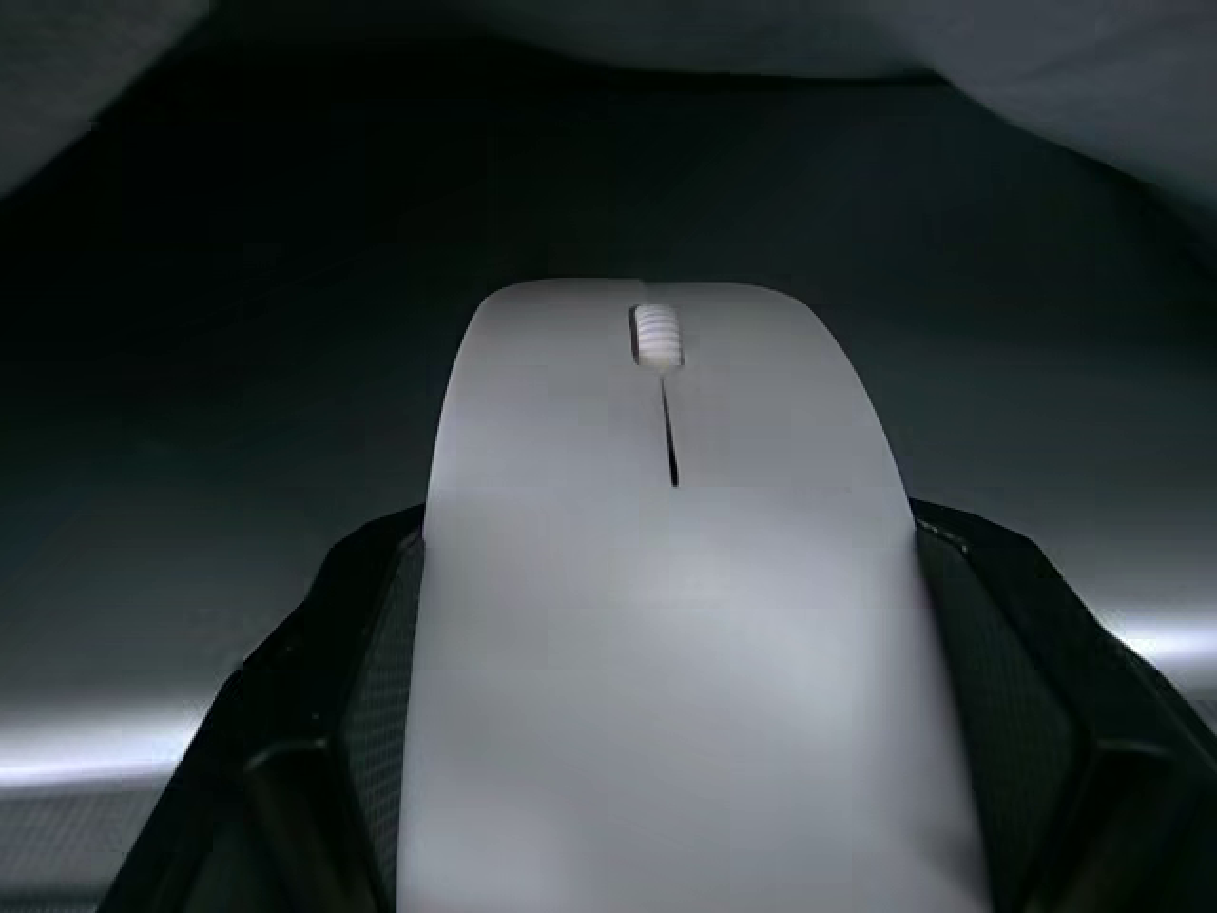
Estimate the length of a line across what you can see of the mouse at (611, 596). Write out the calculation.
Physical span ≈ 5.4 cm
Opposite edges: (421, 596), (927, 596)
Span in the image = 927 − 421 = 506 px
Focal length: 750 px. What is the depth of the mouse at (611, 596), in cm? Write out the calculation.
Depth = focal length × physical span ÷ span in the image = 750 × 5.4 ÷ 506 = 8.0 cm
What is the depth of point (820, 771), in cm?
7.1
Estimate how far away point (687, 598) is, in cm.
7.8
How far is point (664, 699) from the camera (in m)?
0.073
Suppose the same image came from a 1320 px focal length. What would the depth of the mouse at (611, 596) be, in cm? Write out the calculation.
Depth = focal length × physical span ÷ span in the image = 1320 × 5.4 ÷ 506 = 14.1 cm
